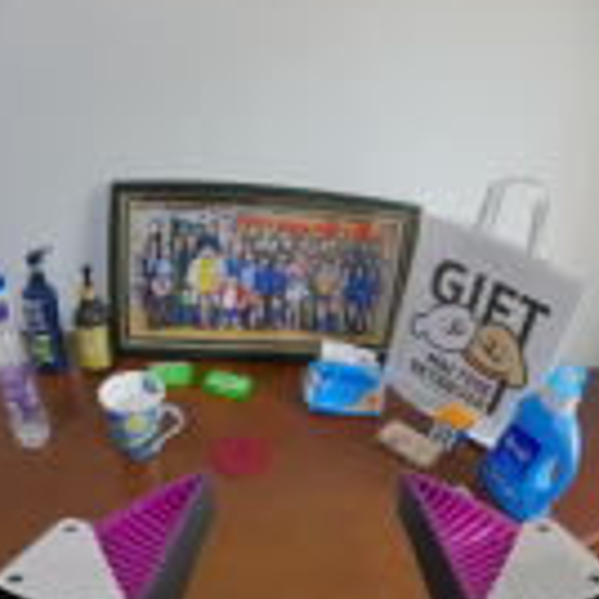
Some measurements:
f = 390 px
Question: How far back from the lens is the white bag marked GIFT near 489,324?
Answer: Estimated at 57.8 cm.

Question: How far back from the lens is pixel 543,498?
Answer: Estimated at 42.3 cm.

Question: How far back from the lens is pixel 288,404?
Answer: Estimated at 67.1 cm.

Question: How far back from the lens is pixel 507,444?
Answer: Estimated at 49.1 cm.

Question: How far back from the lens is pixel 346,243?
Answer: Estimated at 76.4 cm.

Question: How far back from the lens is pixel 453,257?
Answer: Estimated at 60.8 cm.

Question: Please tell me the depth of pixel 346,337 as seen from the camera.
Answer: 81.7 cm.

Question: Checking: how far is the white bag marked GIFT near 489,324 from pixel 46,172?
Answer: 88.0 cm or so.

